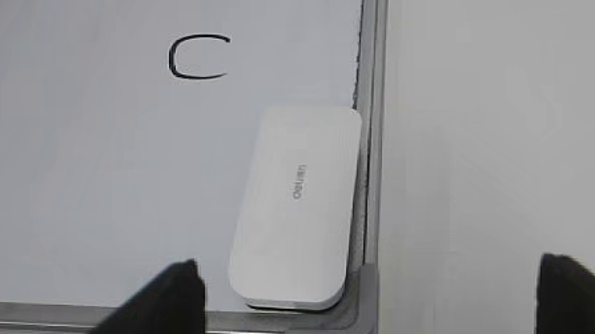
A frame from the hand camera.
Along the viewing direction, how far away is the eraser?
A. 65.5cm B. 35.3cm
B
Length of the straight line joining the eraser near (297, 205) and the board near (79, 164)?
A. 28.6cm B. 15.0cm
B
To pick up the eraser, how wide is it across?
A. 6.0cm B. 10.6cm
A
